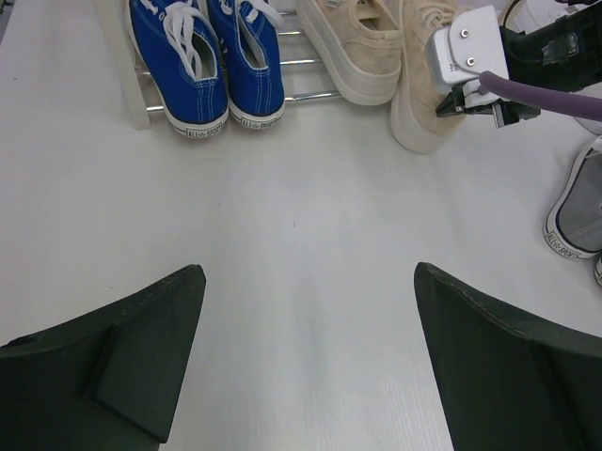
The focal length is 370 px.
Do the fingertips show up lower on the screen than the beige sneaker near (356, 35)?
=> Yep.
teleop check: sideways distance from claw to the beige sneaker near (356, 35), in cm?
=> 5.3 centimeters right.
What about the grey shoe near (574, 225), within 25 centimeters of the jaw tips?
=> Nope.
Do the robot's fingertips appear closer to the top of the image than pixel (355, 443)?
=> Yep.
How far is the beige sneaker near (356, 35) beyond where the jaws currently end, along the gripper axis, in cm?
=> 35.9 centimeters.
